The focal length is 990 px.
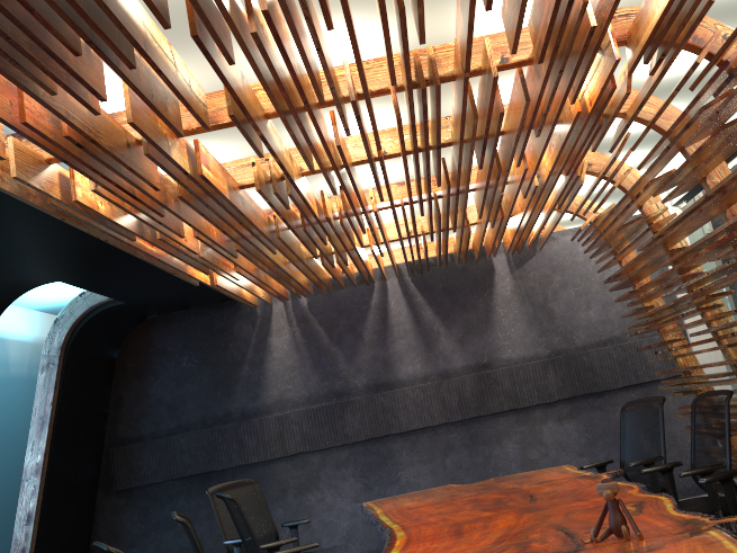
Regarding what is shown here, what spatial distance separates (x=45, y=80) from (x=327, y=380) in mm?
7796

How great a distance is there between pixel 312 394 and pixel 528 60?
6.79 metres

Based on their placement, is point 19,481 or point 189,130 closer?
point 189,130

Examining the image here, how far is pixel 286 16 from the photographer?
3.46 m

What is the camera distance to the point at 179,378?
11330 mm

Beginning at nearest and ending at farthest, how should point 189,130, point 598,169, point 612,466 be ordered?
1. point 189,130
2. point 598,169
3. point 612,466

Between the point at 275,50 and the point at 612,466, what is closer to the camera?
the point at 275,50

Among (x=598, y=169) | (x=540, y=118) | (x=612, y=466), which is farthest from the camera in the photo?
(x=612, y=466)

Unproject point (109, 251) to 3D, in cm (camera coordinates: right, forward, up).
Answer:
(-192, 740, 19)

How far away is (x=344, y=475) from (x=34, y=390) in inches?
155

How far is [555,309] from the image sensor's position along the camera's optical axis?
11131 mm

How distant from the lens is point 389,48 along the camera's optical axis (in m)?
4.00

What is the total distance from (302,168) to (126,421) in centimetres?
583

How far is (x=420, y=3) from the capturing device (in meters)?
3.57

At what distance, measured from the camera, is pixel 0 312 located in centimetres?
811

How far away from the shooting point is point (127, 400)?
37.2ft

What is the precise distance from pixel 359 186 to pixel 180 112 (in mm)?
1970

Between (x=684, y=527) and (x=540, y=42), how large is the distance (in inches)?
84.1

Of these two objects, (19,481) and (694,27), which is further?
(19,481)

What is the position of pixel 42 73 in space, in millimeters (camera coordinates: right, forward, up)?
(-1231, 3661, 759)

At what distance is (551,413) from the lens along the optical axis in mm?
10995

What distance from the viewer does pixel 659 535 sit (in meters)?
4.22

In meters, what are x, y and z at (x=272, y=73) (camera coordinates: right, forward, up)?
(-0.40, 4.01, 0.83)
